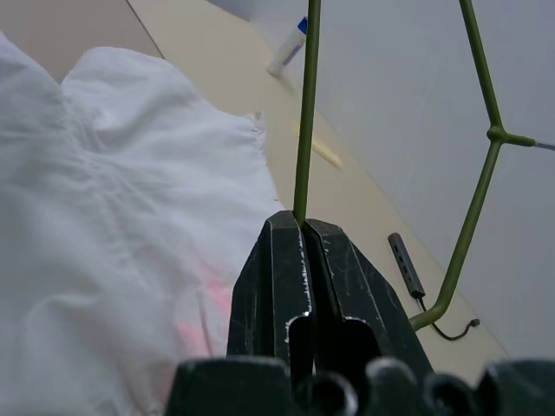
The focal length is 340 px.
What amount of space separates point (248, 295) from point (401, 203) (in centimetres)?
63.9

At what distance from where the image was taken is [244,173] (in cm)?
40.1

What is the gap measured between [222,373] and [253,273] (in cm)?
2.6

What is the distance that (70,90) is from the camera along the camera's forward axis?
11.96 inches

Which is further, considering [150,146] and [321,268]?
[150,146]

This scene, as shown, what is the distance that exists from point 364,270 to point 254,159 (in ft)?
1.210

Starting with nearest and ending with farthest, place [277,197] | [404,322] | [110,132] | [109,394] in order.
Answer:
[404,322]
[109,394]
[110,132]
[277,197]

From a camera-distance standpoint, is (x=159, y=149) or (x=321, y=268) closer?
(x=321, y=268)

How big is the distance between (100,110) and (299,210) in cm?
27.7

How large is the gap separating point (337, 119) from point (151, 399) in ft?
2.065

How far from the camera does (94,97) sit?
31.0 centimetres

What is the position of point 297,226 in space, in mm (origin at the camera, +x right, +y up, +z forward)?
(6, -5, 81)

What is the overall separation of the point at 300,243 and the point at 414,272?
1.641 ft

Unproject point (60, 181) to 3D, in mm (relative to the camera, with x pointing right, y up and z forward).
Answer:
(-137, 17, 219)

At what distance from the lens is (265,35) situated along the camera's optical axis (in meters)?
0.762

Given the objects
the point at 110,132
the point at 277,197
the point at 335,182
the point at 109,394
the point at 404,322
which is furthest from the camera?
the point at 335,182

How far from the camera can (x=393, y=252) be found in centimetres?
54.7

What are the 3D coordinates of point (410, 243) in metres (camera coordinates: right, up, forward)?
(0.250, -0.066, 0.619)

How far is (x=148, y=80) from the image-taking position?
359 mm

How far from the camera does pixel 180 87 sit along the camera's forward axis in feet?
1.293

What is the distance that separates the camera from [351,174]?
0.640 m

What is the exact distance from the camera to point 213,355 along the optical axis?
0.682ft

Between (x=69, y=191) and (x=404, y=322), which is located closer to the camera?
(x=404, y=322)
